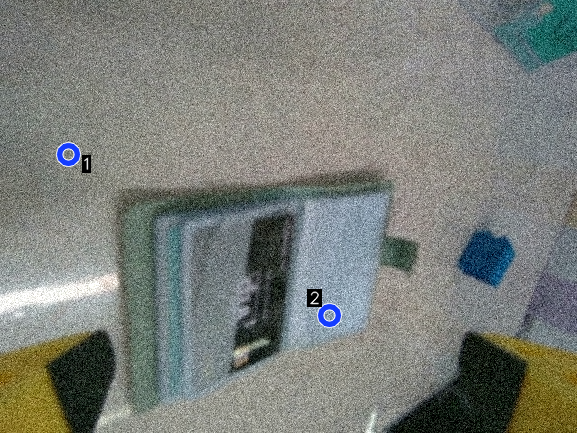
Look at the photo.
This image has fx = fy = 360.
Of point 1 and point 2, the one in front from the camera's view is point 1.
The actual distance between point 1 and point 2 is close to 16 centimeters.
